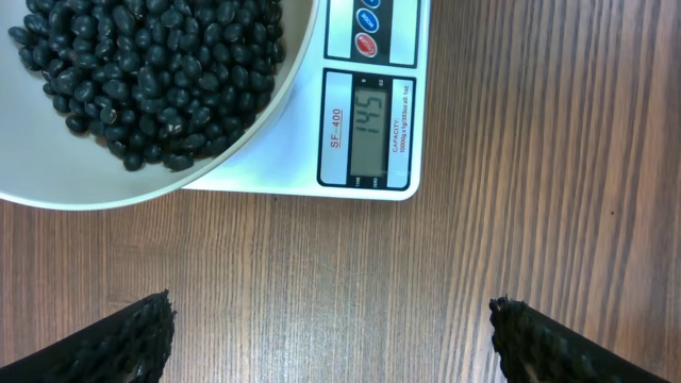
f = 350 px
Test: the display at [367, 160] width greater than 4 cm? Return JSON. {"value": false}
